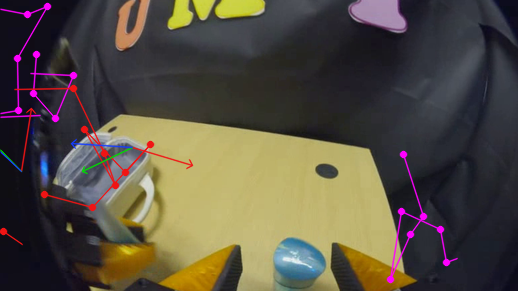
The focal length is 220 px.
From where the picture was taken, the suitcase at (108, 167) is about 0.445 m away.
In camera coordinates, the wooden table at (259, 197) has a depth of 0.424 m.
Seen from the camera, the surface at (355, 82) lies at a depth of 0.557 m.
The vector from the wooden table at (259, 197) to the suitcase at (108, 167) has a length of 0.377 m.
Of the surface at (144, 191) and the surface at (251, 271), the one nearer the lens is the surface at (251, 271).
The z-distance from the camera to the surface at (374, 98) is 0.564 m.
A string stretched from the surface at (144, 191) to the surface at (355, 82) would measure 0.624 m.
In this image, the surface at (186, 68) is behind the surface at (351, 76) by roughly 0.111 m.
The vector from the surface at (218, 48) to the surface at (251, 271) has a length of 0.650 m.
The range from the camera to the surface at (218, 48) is 0.606 m.
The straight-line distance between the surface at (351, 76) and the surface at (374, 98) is 0.102 m.
